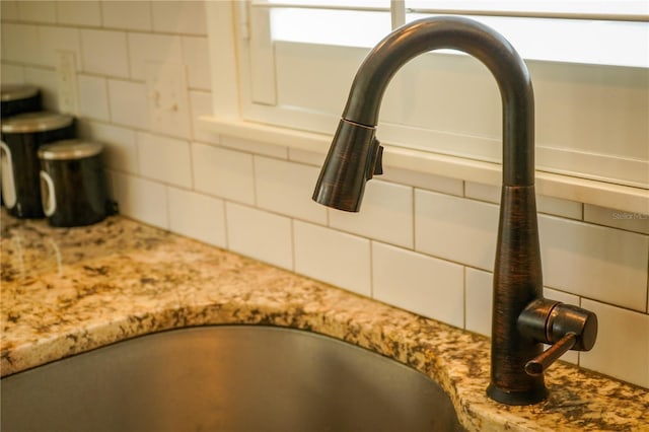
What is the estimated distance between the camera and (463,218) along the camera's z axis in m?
1.21

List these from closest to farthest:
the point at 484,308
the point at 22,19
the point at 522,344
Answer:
the point at 522,344, the point at 484,308, the point at 22,19

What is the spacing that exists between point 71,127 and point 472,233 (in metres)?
1.03

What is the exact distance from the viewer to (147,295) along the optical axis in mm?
1427

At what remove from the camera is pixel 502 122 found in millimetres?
1042

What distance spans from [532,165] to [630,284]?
202 mm

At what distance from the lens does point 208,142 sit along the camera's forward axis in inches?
63.2

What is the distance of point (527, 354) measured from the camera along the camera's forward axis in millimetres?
1009

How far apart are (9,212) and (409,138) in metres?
1.04

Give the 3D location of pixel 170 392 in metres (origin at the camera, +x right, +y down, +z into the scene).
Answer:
(-0.24, 0.28, 1.39)

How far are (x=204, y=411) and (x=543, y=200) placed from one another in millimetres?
638

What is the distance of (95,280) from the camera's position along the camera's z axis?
149 cm

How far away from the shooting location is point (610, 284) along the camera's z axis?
42.0 inches

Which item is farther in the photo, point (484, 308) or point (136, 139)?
point (136, 139)

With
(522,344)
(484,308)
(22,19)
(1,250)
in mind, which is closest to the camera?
(522,344)

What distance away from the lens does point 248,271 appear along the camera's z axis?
1.52 m

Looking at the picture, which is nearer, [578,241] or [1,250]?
[578,241]

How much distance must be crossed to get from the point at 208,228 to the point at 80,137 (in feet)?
1.54

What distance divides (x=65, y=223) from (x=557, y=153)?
3.54 feet

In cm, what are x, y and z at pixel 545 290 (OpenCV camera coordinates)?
(29, 10, 114)

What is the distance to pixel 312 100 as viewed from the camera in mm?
1379

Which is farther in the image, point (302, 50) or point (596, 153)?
point (302, 50)

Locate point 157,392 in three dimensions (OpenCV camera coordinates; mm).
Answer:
(-263, 279, 1384)
